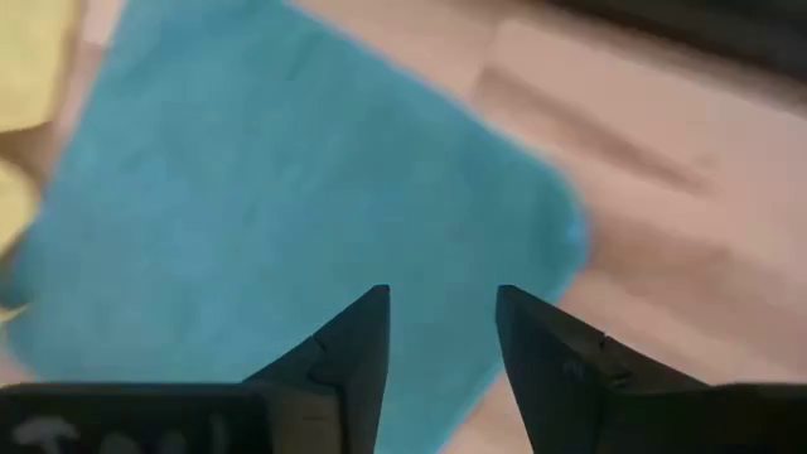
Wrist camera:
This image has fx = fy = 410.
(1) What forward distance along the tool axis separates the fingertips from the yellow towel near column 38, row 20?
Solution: Roughly 19.2cm.
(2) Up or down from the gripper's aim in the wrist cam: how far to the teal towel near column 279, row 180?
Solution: Up 0.4cm.
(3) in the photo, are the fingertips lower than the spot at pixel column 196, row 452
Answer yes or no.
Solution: No.
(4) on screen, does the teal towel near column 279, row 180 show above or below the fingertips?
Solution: Above.
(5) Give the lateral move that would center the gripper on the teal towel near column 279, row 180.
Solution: Left 7.7cm.
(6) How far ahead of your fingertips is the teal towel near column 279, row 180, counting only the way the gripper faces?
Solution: Roughly 11.3cm.
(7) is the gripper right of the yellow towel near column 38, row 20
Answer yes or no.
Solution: Yes.
